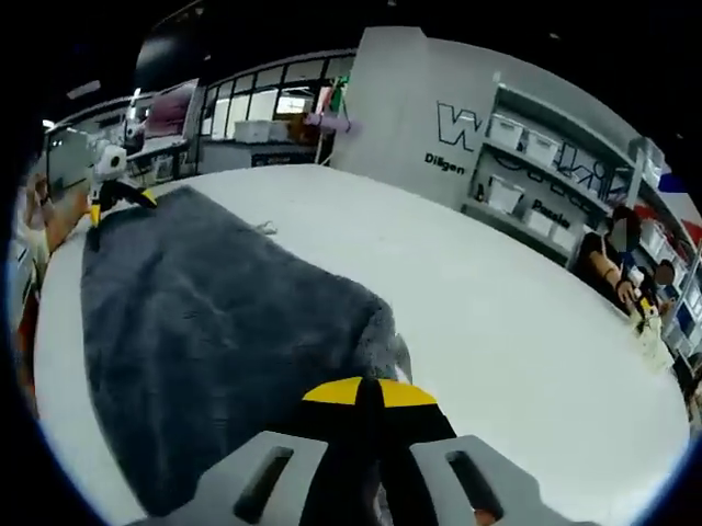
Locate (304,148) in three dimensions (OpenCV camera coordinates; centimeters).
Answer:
(-68.6, -142.7, 231.2)

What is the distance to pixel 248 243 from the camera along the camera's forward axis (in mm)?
298

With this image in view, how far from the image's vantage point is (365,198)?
683mm

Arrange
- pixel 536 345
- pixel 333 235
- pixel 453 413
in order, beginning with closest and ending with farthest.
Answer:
pixel 453 413
pixel 536 345
pixel 333 235

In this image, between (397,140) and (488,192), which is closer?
(488,192)

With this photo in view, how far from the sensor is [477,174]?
6.927ft

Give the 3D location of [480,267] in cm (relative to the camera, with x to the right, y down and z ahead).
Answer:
(24.4, -1.2, 44.4)

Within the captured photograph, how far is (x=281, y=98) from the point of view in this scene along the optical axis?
3290mm

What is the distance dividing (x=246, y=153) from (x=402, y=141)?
168.2 centimetres

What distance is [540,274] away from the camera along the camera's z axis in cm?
53.4

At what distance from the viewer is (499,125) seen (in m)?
1.364

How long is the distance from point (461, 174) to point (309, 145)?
1.778 meters

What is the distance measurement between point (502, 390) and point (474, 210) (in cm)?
238.0

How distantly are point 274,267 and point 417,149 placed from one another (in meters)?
2.575

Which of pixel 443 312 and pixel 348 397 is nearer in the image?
pixel 348 397

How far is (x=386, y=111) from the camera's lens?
217.7cm

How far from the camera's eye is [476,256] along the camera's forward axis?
1.618 feet

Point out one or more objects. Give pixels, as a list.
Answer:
- towel [219,318]
